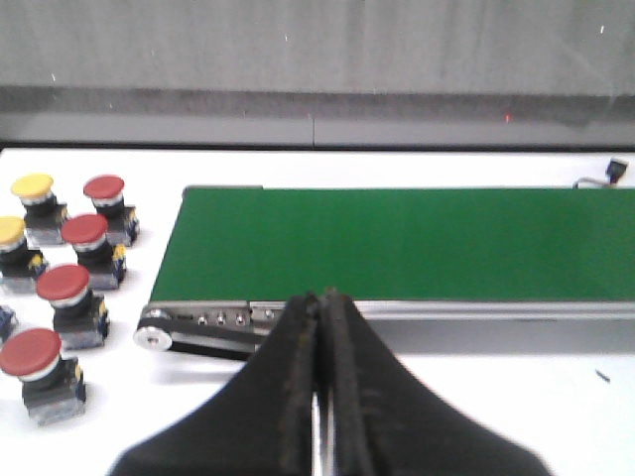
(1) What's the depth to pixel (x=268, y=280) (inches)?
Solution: 15.3 inches
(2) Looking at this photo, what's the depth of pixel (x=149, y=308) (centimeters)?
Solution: 36.4 centimeters
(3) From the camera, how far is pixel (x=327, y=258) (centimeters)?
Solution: 41.1 centimeters
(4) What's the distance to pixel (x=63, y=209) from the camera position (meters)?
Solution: 0.502 meters
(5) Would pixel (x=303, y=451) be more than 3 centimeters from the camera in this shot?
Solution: yes
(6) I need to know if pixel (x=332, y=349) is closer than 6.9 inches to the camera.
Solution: yes
